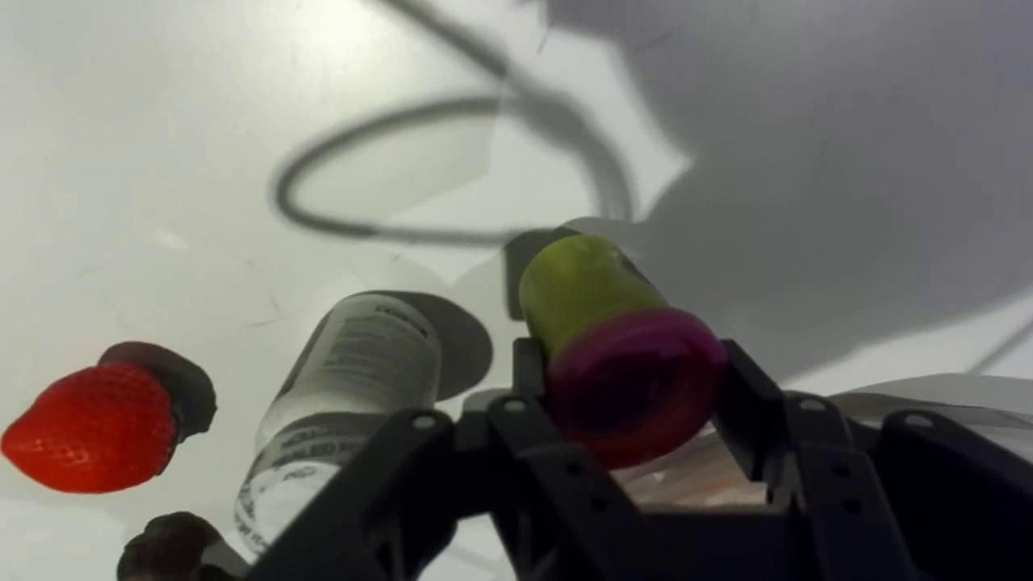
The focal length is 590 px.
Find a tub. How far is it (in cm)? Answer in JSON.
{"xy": [592, 298], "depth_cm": 15.5}
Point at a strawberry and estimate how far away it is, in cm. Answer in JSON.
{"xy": [92, 427], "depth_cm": 19.1}
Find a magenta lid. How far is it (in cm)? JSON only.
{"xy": [637, 388], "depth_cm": 14.8}
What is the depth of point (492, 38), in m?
0.174
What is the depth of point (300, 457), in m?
0.144
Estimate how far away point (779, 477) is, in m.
0.118
